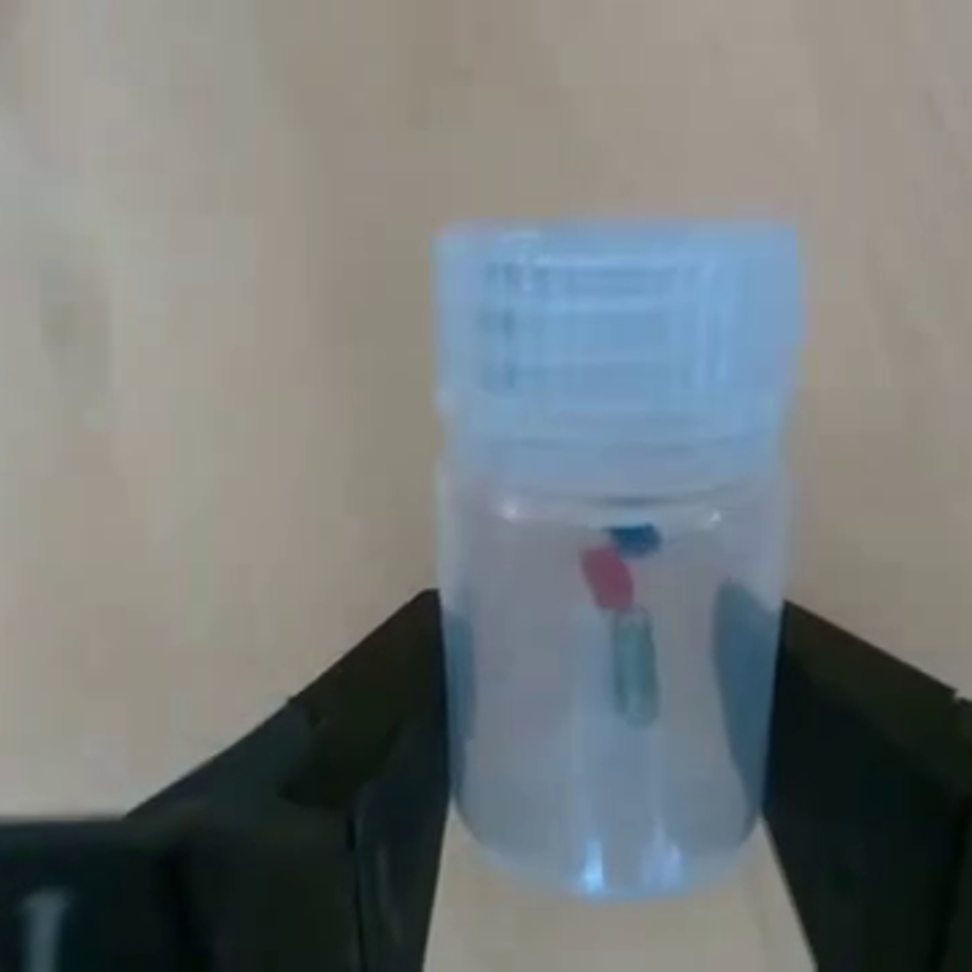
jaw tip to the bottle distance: 2.0 inches.
